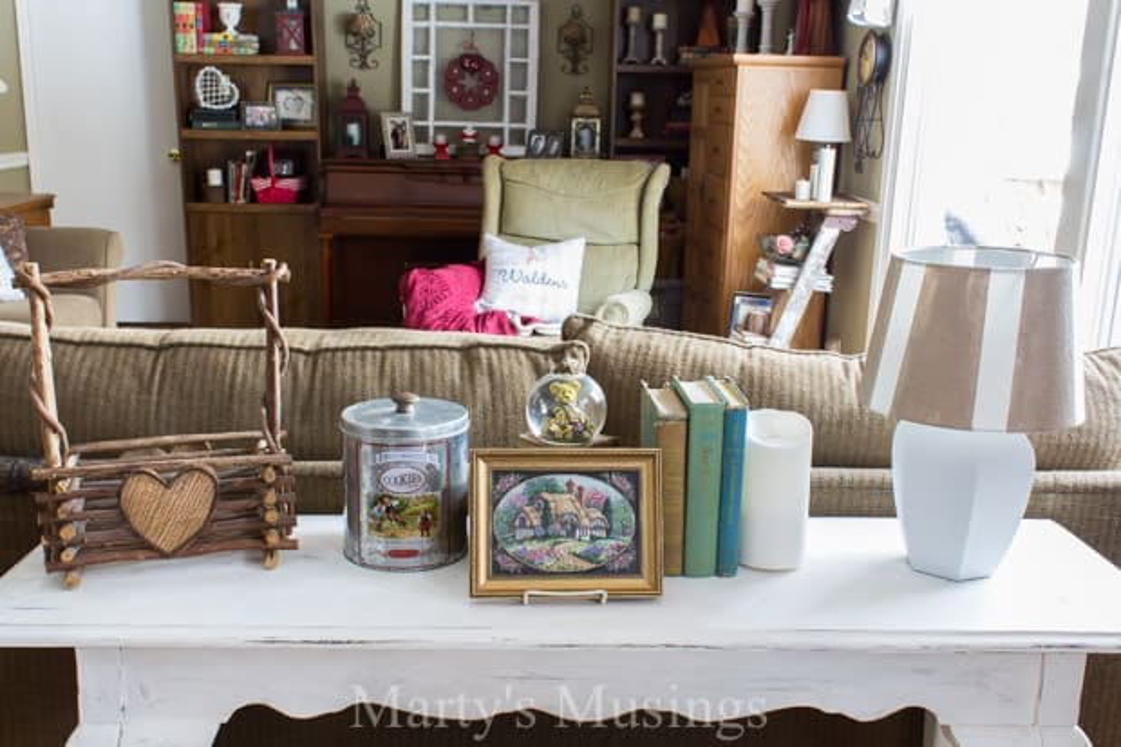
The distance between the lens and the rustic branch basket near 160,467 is 1788 millimeters.
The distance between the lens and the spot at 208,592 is 1750 millimeters.
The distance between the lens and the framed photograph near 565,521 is 1766 millimeters.
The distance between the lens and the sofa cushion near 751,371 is 2078 millimeters.
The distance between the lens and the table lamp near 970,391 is 1729 millimeters.
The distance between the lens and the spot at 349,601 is 1736 millimeters.
